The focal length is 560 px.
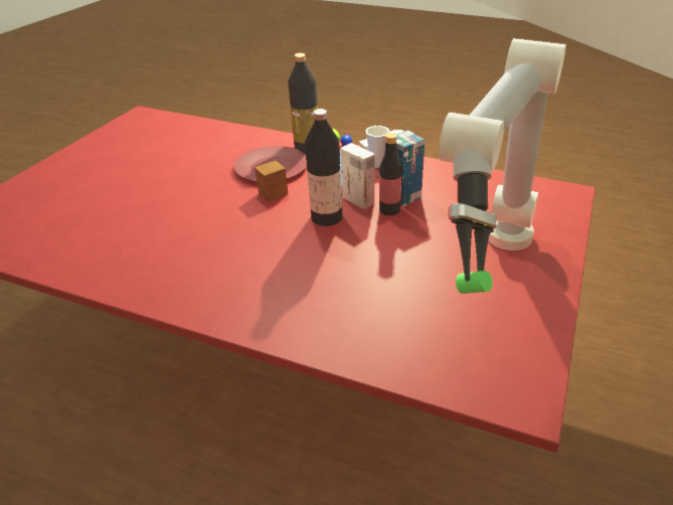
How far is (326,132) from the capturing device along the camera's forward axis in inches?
54.58

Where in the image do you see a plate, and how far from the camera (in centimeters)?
(270, 154), 185.5 centimeters

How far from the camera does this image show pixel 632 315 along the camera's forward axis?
7.139 feet

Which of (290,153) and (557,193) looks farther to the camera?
(290,153)

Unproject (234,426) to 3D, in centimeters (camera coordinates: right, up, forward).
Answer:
(-33.2, -57.1, 187.2)

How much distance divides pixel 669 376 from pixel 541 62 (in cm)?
144.4

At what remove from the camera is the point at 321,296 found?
1310 millimetres

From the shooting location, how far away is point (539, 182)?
1669 mm

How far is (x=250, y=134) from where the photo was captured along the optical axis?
199.4cm

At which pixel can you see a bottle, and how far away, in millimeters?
[324, 172], 1431 millimeters

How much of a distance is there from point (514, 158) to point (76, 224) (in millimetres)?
1169

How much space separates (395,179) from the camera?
149.1 centimetres

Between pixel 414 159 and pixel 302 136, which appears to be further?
pixel 302 136

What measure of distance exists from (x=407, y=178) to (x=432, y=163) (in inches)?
10.80

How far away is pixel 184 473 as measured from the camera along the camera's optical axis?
1.75m

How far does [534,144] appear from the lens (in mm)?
1196

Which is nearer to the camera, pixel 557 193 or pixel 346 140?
pixel 557 193

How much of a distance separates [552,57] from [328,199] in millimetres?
662

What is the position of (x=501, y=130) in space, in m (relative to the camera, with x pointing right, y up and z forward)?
(0.300, 0.222, 1.004)

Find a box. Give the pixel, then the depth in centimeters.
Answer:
(410, 165), 152.7 centimeters
